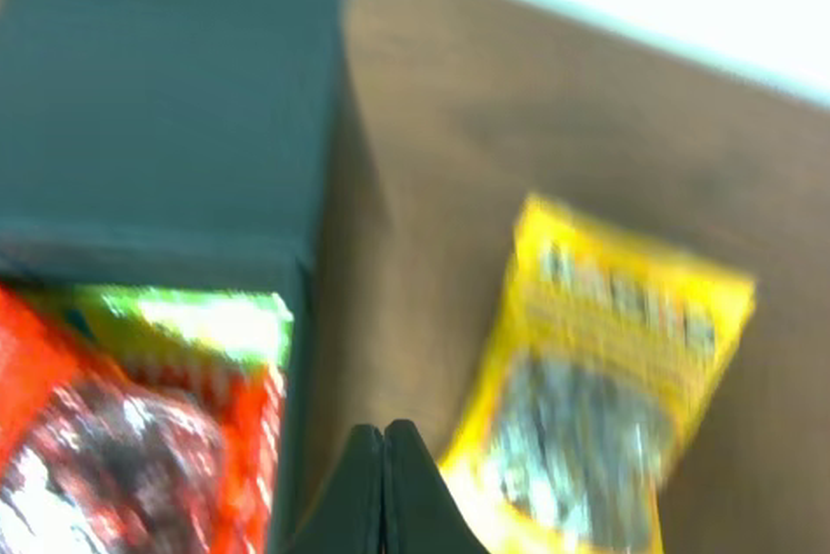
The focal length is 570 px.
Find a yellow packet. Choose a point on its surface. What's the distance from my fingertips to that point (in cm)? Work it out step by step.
Where the fingertips would meet: pixel (372, 465), depth ≈ 9.5 cm
Yellow packet: pixel (626, 311), depth ≈ 27.0 cm
Ahead = object depth - fingertip depth = 27.0 - 9.5 = 17.5 cm
Right of the fingertips ≈ 12.1 cm
Down from the fingertips ≈ -0.9 cm
Total distance = √(ahead² + right² + down²) = √(17.5² + 12.1² + (-0.9)²) = 21.3 cm
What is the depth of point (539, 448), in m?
0.240
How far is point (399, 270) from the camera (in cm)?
29.1
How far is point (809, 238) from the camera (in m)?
0.315
